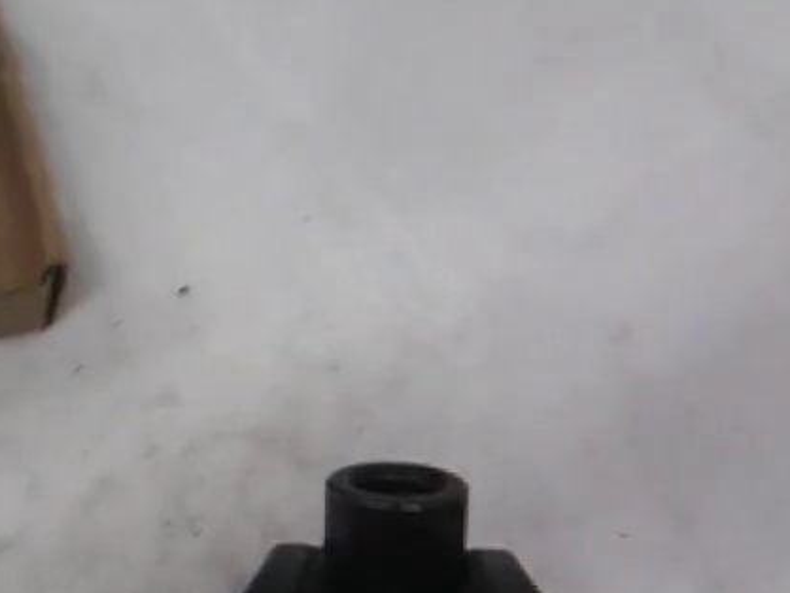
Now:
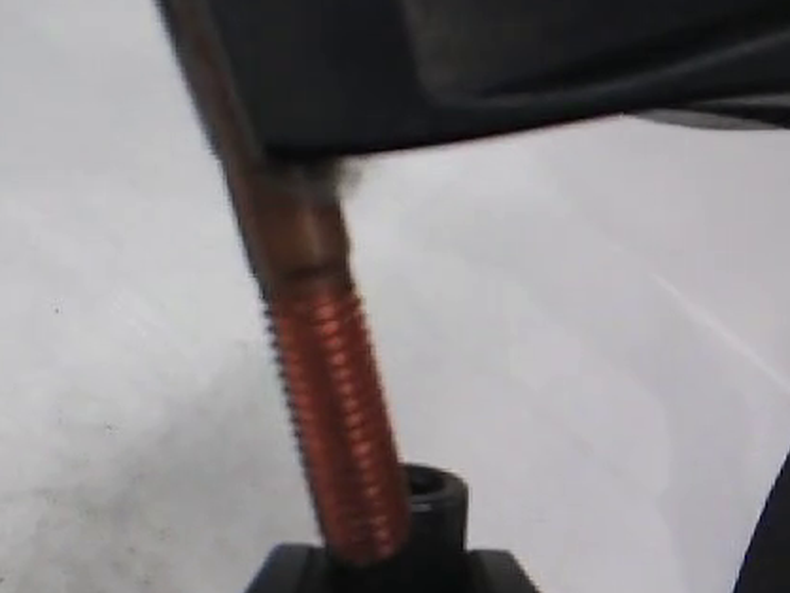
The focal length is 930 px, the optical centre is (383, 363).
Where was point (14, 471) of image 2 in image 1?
[229, 407]
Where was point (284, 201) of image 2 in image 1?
moved
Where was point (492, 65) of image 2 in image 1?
moved
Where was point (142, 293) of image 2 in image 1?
[398, 209]
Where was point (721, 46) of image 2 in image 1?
moved
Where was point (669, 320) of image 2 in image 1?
out of view
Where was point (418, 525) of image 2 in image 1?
on the gripper
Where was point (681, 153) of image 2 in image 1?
out of view
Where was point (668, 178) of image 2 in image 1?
out of view
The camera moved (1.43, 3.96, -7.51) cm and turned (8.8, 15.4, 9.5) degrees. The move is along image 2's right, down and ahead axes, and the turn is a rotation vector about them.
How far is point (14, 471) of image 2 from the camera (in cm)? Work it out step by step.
In image 1: (229, 407)
Lens distortion: small
Without the rotation = (229, 407) rotated by (-8.8, -15.4, -9.5) degrees = (-29, 613)
Shift in y = 613 − 471 = 142 px
Pixels from centre = 613 − 363 = 250 px
Depth = (focal length × move down − pixels from centre × move ahead) ÷ shift = (930 × 3.96 − 250 × (-7.51)) ÷ 142 = (3682.8 − (-1877.5)) ÷ 142 = 5560.3 ÷ 142 = 39.2 cm
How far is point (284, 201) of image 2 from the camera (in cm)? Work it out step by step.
In image 1: it moved, so can't triangulate
Depth ≈ 7.9 cm
